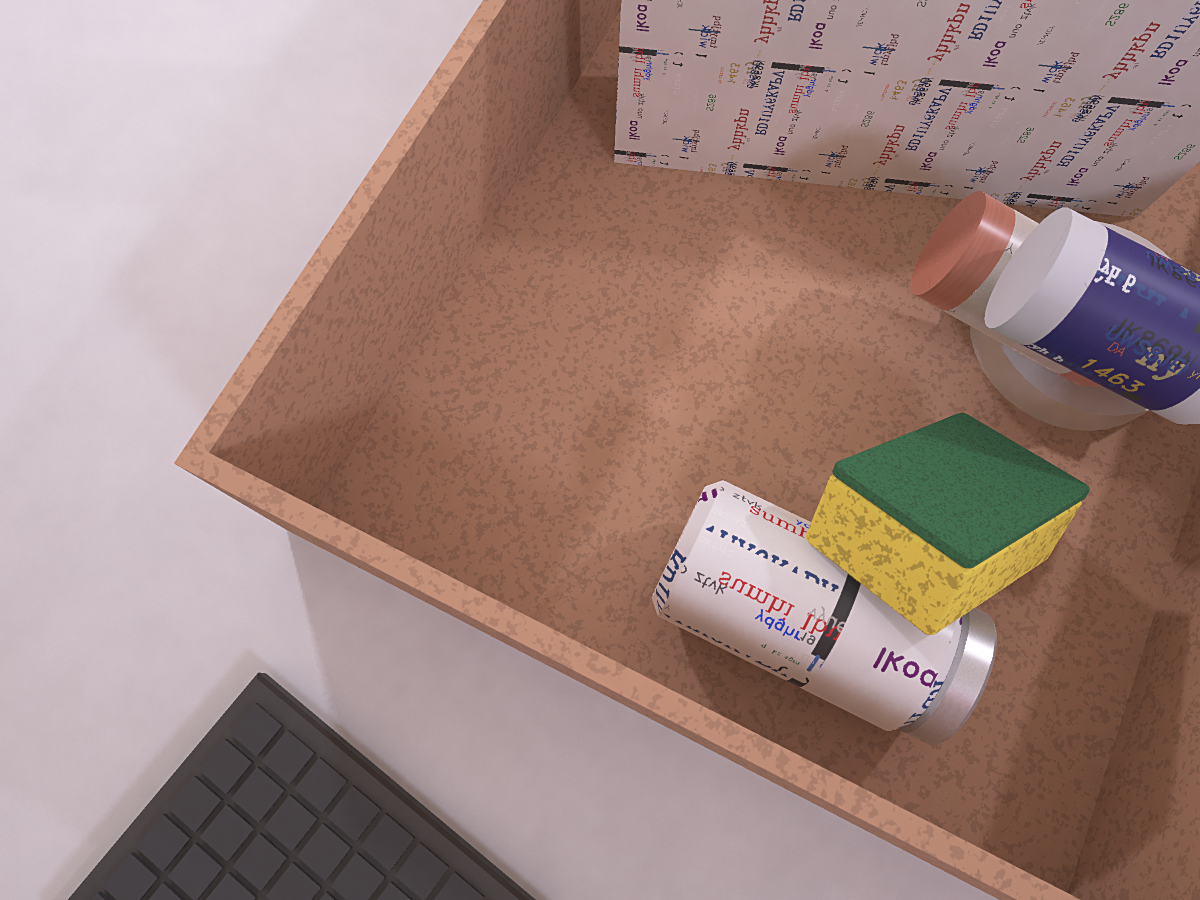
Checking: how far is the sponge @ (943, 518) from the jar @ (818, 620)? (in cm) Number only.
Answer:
6.4
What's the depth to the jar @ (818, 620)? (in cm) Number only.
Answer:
34.8
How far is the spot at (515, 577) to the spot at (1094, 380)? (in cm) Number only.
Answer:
26.4
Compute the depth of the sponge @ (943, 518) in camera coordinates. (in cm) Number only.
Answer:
31.9
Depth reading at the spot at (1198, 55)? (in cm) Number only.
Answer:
36.4
